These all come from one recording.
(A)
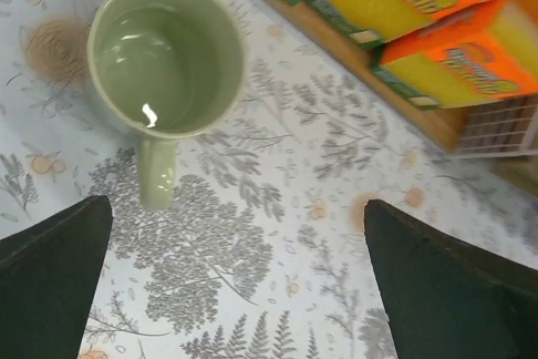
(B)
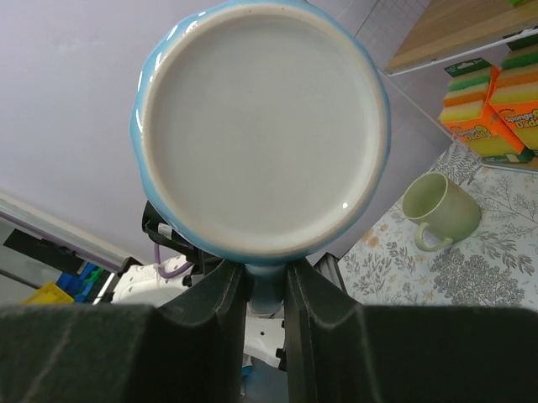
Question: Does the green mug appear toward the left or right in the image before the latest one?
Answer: left

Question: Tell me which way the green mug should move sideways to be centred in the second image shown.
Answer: left

